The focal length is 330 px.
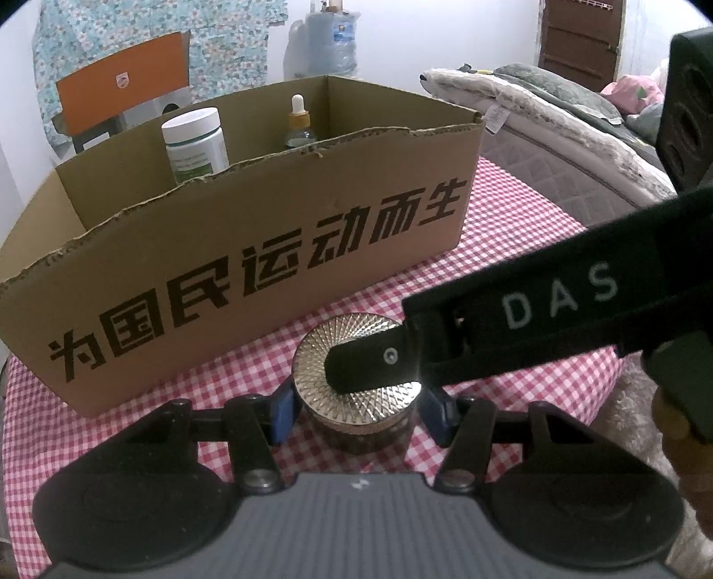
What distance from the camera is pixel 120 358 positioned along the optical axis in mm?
147

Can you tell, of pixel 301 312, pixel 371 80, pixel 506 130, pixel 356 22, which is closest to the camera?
pixel 301 312

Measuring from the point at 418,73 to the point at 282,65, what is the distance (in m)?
0.945

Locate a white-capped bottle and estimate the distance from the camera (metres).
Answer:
(193, 138), 0.224 metres

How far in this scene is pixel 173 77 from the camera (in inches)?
30.42

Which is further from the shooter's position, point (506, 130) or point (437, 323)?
point (506, 130)

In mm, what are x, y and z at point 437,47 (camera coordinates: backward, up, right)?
(-1755, 1794, 543)

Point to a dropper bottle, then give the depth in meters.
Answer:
[298, 120], 0.287 meters

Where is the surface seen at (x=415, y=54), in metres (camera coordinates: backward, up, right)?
(-1.741, 1.678, 0.370)

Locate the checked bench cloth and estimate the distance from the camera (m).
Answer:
[501, 221], 0.298 m

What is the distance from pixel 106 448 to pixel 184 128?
253 mm

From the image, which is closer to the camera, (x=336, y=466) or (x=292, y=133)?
(x=336, y=466)

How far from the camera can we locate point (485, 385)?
181mm

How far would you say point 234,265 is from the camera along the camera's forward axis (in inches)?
6.20

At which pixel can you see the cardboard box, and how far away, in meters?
[267,267], 0.171 meters

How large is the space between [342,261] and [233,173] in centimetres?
9.2

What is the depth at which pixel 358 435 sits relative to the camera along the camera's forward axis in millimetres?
131

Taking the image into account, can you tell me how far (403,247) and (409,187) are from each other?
48 millimetres

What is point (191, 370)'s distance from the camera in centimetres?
18.8

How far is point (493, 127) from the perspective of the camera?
59.5 centimetres

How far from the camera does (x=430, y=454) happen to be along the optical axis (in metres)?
0.154
